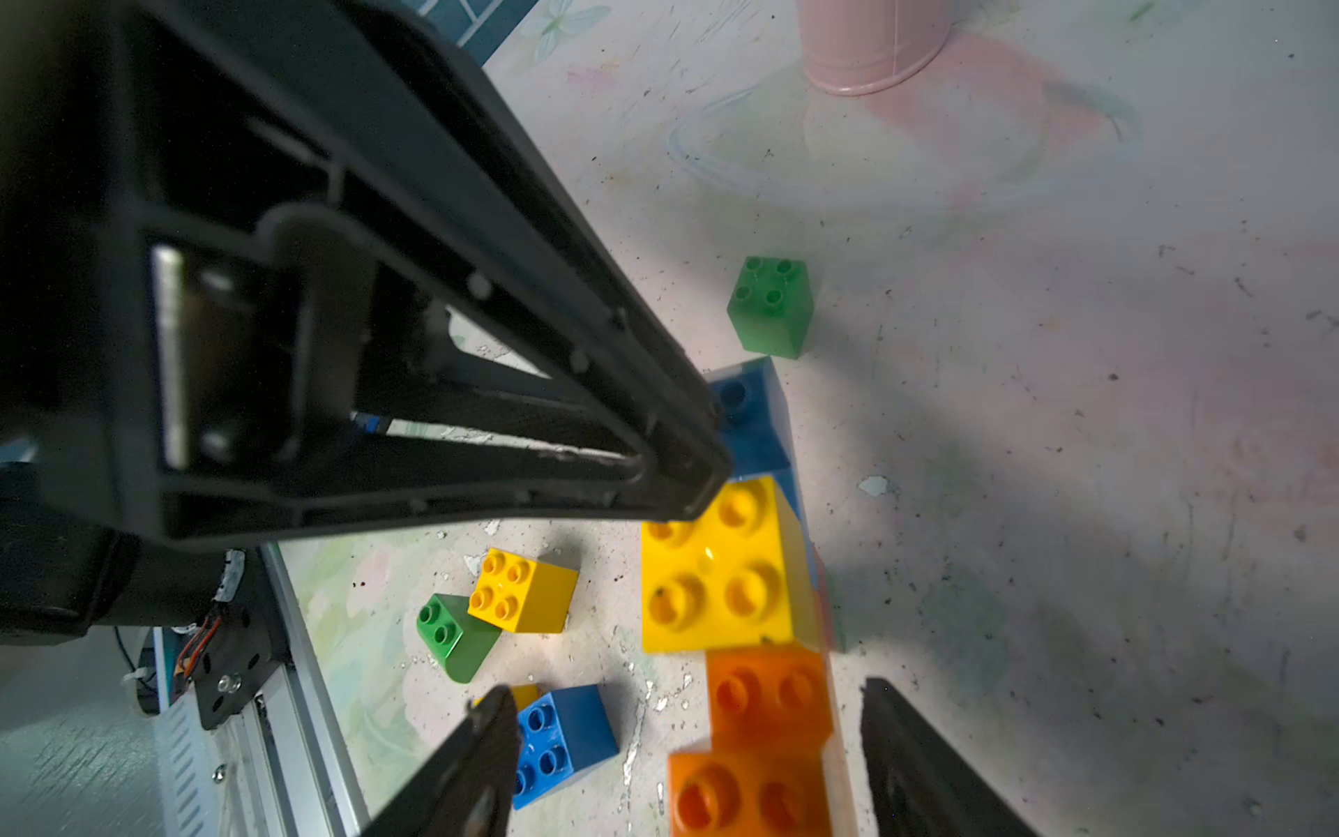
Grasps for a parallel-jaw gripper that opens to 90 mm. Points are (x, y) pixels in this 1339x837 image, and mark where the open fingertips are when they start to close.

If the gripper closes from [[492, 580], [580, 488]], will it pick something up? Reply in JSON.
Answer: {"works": false, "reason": "slips"}

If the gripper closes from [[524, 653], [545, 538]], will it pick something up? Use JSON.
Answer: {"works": true}

